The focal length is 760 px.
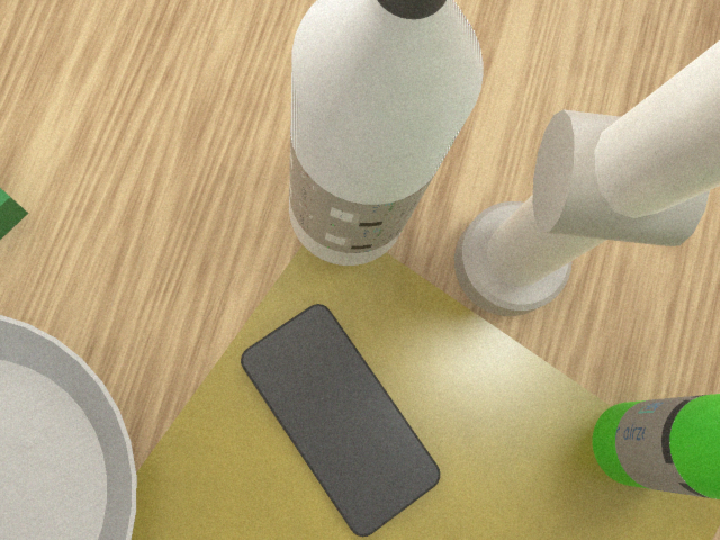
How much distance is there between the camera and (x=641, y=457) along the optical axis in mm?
479

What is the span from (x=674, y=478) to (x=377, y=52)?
312 mm

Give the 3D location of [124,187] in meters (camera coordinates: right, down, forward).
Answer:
(-0.174, -0.061, 0.563)

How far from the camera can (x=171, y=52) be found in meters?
0.59

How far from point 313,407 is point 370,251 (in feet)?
0.38

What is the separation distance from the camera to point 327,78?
1.059 feet

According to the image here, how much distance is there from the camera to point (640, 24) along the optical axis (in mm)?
634

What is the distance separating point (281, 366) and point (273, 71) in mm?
229

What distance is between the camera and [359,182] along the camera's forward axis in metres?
0.38

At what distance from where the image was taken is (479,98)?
0.61 m

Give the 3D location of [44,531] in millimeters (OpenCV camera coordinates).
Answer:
(-208, 172, 504)

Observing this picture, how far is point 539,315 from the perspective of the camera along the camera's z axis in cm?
57.3

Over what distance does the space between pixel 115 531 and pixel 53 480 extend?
0.06m

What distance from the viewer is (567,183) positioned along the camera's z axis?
35.8 centimetres

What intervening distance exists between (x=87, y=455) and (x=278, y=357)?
0.471 feet

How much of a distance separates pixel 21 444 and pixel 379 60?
14.72 inches

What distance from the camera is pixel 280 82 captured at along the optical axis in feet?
1.94

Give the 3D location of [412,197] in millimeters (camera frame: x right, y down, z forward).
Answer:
(29, -40, 426)
